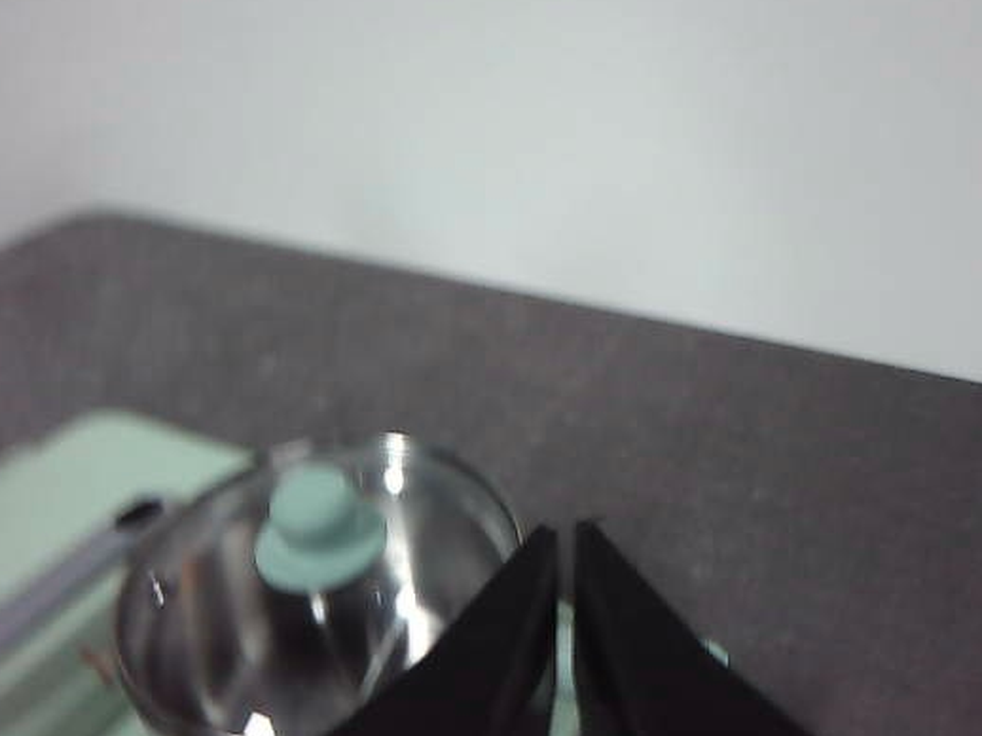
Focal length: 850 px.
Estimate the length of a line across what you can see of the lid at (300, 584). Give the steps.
Actual size ≈ 15.7 cm
Edges: (141, 713), (456, 459)
Apparent size = √((456 - 141)² + (713 - 459)²) = 405 px
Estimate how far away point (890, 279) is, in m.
0.692
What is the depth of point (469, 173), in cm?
81.2
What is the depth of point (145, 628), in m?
0.335
